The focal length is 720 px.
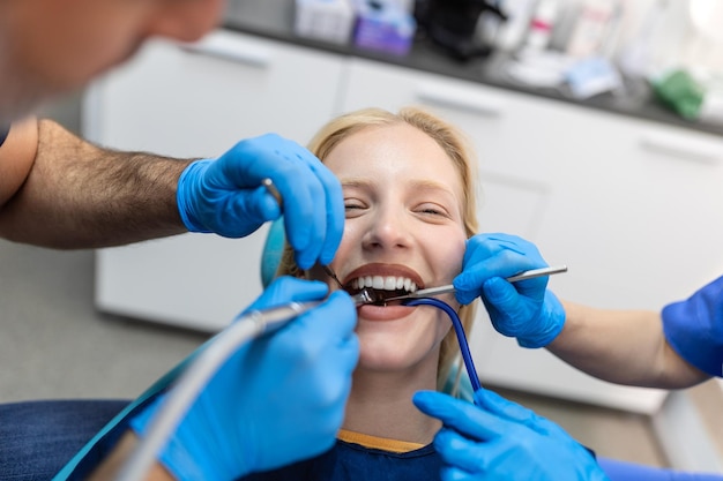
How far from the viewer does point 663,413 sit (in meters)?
2.62

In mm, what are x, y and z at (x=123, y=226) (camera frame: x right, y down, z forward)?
(-459, -27, 1381)

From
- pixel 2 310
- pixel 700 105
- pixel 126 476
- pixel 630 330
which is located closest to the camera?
pixel 126 476

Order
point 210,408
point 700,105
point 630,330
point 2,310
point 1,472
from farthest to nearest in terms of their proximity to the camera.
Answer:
point 2,310 > point 700,105 > point 630,330 > point 1,472 > point 210,408

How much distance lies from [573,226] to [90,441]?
60.6 inches

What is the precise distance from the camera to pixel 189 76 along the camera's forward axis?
2.02 meters

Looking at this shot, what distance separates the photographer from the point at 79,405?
1334mm

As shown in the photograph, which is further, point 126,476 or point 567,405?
point 567,405

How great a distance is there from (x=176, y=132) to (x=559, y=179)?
1.14 m

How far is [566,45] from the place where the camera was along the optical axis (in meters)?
2.49

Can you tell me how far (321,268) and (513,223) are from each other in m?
1.14

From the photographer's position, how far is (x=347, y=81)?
2029 millimetres

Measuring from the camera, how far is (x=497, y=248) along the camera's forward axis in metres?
1.16

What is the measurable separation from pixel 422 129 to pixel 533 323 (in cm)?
41

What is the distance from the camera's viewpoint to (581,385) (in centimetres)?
251

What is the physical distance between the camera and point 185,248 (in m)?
2.29

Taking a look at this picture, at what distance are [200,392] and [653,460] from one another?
2151 millimetres

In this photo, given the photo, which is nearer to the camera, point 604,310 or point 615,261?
point 604,310

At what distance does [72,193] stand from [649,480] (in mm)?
1227

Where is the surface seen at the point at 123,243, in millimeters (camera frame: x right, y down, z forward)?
(-476, 7, 1433)

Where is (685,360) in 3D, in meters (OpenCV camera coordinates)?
(0.63, 0.23, 1.40)

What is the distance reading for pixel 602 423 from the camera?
261 centimetres

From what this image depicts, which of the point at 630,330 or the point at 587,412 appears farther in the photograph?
the point at 587,412
